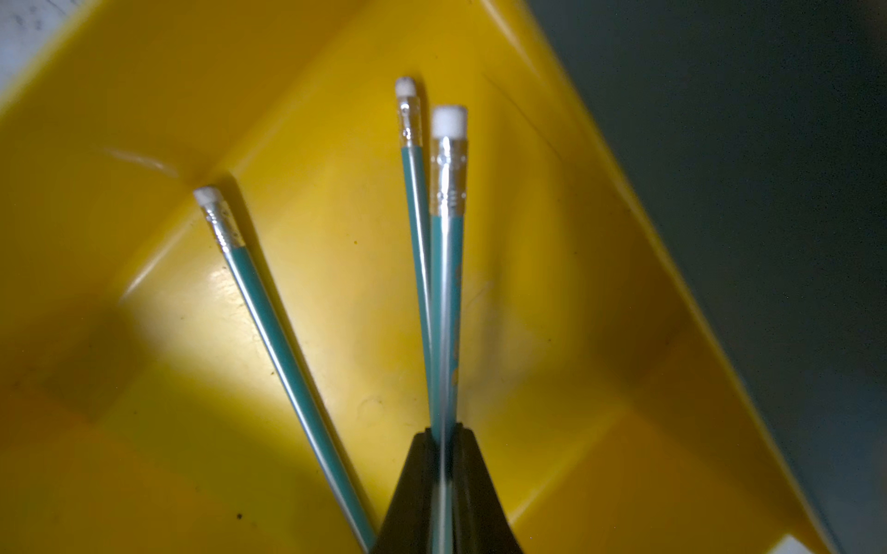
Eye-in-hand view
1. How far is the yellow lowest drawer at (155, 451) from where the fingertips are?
10.4 cm in a straight line.
